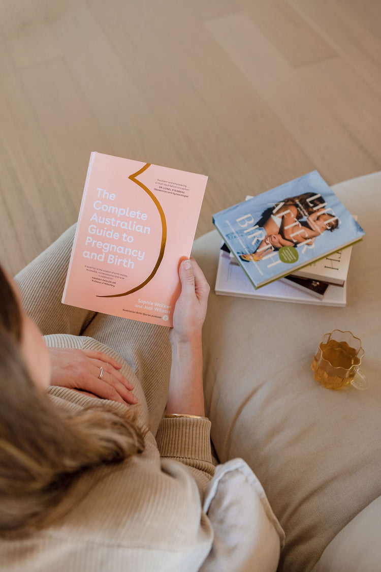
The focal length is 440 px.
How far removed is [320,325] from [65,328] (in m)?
0.63

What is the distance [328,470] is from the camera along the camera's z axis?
35.4 inches

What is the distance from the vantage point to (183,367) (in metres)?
0.99

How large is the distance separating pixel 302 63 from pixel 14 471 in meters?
2.29

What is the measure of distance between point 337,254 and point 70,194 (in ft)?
3.87

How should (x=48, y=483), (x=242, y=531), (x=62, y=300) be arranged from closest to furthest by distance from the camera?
(x=48, y=483) → (x=242, y=531) → (x=62, y=300)

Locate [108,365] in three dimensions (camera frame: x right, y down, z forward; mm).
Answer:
(-168, 162, 905)

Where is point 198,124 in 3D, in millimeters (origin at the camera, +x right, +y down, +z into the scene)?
(36, -742, 2035)

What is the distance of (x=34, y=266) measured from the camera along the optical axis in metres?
1.08

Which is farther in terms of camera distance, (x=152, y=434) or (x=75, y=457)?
(x=152, y=434)

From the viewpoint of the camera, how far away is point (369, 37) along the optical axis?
229 centimetres

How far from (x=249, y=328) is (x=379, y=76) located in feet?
5.67

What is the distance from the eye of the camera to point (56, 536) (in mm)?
486

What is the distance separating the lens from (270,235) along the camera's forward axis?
1135 mm

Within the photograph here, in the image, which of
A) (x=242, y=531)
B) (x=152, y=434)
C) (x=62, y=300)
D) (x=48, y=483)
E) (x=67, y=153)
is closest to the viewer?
(x=48, y=483)

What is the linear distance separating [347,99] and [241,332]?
154 centimetres

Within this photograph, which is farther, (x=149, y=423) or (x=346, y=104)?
(x=346, y=104)

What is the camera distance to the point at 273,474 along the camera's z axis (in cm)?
92

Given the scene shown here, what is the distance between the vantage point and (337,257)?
3.78 feet

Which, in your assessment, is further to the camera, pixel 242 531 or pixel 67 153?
pixel 67 153

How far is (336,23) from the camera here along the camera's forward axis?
7.68ft

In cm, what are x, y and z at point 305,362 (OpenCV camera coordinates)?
(28, 18, 106)

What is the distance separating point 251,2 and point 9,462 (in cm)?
267
